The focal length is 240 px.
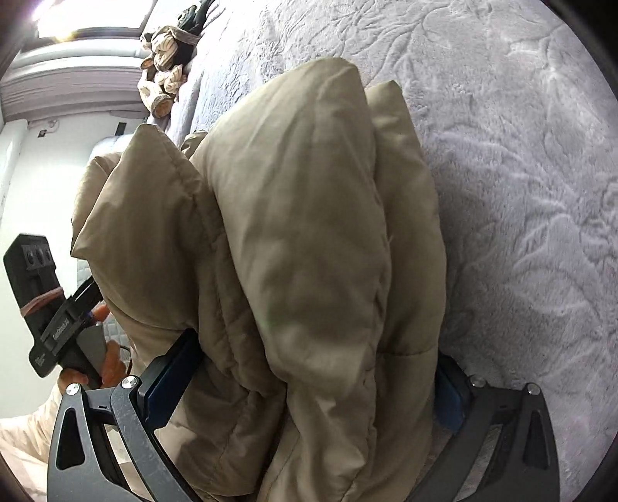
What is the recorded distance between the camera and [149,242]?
0.288ft

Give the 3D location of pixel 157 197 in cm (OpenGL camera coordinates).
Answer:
(-6.1, 2.8, -8.5)

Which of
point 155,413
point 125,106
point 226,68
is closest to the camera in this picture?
point 155,413

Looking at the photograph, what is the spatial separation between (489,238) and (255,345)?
0.096 meters

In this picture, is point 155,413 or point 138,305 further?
point 138,305

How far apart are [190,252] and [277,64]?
6.71 inches

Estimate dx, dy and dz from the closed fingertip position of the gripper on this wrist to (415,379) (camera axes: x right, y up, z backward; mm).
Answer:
(37, -2, 60)

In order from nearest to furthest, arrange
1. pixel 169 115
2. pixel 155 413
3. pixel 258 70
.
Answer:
pixel 155 413 → pixel 258 70 → pixel 169 115

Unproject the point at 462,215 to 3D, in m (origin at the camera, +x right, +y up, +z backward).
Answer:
(0.058, 0.018, -0.073)

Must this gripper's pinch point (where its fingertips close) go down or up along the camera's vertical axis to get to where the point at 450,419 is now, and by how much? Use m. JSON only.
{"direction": "down", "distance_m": 0.019}

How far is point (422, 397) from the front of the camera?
6.8 centimetres

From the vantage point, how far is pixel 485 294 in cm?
6.9

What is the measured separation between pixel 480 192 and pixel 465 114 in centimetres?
3.1

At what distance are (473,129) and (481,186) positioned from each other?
0.073 feet

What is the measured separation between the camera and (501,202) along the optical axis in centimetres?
5.8

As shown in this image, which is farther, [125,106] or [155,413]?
[125,106]

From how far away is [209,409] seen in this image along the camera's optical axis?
0.311 ft

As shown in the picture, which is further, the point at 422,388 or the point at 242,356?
the point at 242,356

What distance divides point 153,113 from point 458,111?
0.976 metres

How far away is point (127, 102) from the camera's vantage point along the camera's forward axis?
51.78 inches

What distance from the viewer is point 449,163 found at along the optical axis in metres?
0.071

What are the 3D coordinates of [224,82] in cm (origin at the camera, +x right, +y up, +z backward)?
(-10.3, 23.8, -23.5)

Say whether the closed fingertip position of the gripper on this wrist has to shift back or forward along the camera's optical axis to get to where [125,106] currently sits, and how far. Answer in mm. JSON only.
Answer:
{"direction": "forward", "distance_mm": 1212}

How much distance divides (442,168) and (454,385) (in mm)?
80

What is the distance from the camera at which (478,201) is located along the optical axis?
0.066 metres

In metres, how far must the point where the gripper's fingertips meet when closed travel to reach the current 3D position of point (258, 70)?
0.229

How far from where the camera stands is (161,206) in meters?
0.087
